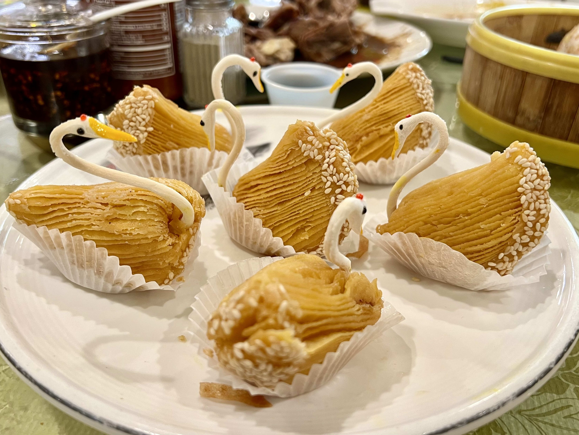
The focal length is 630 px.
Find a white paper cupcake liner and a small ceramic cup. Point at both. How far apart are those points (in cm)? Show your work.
White paper cupcake liner: pixel (300, 380), depth ≈ 20.0 cm
Small ceramic cup: pixel (300, 84), depth ≈ 41.8 cm
Offset in the image plane ≈ 13.9 cm
Depth offset = 41.8 - 20.0 = 21.8 cm
Straight-line distance = sqrt(offset in the image plane^2 + depth offset^2) = sqrt(13.9^2 + 21.8^2) = 25.9 cm
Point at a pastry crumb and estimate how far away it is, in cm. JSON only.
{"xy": [231, 394], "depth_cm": 20.7}
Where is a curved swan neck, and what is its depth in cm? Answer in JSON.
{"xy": [119, 175], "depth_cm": 23.8}
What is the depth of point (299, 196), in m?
0.26
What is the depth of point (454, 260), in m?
0.24
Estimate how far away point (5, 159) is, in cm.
35.1
